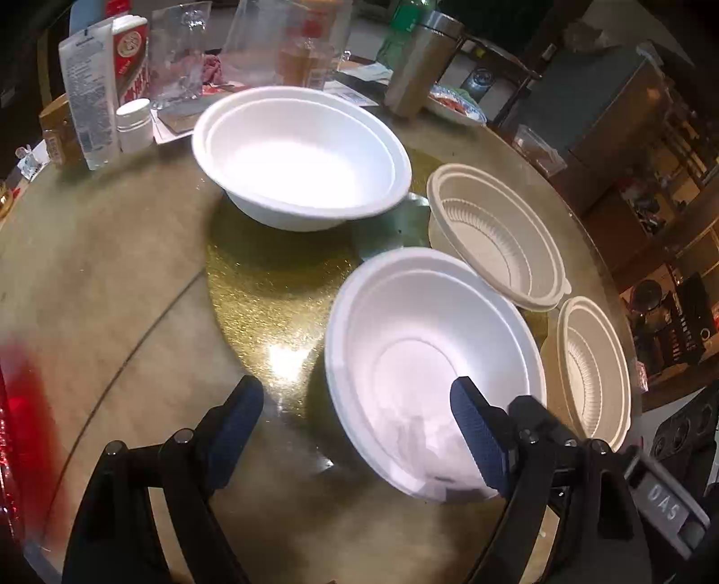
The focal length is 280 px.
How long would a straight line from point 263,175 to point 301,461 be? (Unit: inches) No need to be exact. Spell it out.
Eight inches.
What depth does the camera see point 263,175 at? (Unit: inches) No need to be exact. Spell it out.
Seven inches.
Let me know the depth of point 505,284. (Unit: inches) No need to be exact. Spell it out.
Six inches.
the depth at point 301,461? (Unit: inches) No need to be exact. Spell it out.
Six inches.
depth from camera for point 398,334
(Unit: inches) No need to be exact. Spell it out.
Six inches.
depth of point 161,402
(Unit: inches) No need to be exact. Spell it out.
Five inches.
